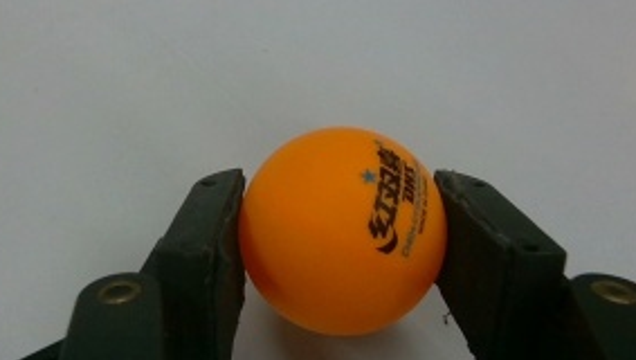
Can you see whether the printed ball seen at <340, 230> or point <1, 104> is farther from the camera? Answer in a sentence. My answer is point <1, 104>.
Which is more close to camera, point <428, 55> or point <279, 300>? Tell me briefly. Point <279, 300>, I think.
what is distance of point <466, 133> to the camera
A rough figure will do. Tell me briefly. Estimated at 154 mm.
Would point <356, 145> be more than 32 mm from the camera in this shot? (Y/N) Y
What's the distance between point <1, 104> and the printed ball seen at <340, 230>? A rough figure will do. Tell me briefly. approx 123 mm
